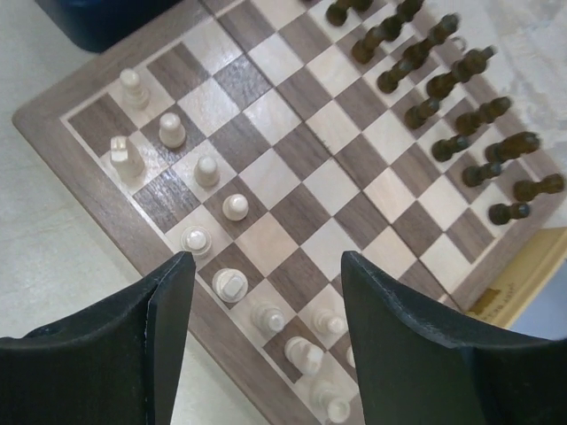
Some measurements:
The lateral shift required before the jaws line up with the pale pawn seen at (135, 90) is 7.8 cm to the left.
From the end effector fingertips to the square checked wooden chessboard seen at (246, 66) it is 16.1 cm.
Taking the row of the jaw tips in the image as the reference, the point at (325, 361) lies below it.
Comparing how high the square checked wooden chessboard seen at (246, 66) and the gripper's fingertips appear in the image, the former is higher.
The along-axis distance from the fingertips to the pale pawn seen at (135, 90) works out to 11.7 cm.
